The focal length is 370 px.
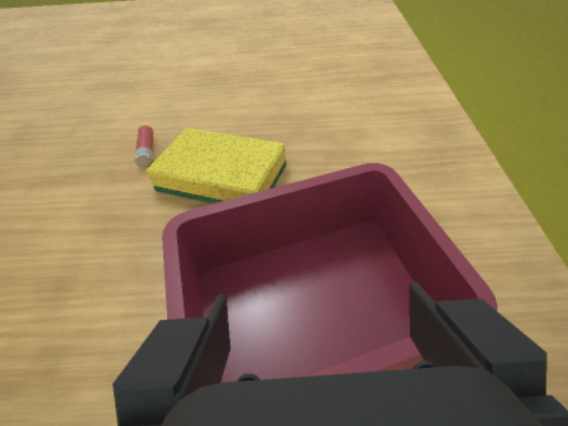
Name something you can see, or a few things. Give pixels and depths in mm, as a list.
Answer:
- sponge (216, 166): 297 mm
- bin (315, 273): 246 mm
- battery (144, 146): 342 mm

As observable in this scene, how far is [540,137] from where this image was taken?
1.322 meters

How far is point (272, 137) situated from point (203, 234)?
0.523 feet

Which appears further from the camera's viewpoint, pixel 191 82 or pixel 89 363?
pixel 191 82

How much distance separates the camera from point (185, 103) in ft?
1.367

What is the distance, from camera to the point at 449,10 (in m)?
2.256

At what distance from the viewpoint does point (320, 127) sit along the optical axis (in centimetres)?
36.3

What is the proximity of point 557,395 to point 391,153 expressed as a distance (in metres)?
0.207

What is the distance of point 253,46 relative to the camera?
511 mm

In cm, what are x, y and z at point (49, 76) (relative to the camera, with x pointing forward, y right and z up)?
(49.1, -30.9, 18.2)

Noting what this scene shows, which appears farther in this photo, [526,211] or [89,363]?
[526,211]

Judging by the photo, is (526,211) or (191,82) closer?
(526,211)

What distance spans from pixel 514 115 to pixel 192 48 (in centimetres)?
142.0

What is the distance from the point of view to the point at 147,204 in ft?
1.016

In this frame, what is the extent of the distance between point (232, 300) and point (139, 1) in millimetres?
690

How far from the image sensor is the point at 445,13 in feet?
7.318

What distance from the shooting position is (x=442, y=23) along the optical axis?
6.965ft

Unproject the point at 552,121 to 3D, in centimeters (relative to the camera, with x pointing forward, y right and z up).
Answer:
(137.8, 107.2, 36.5)
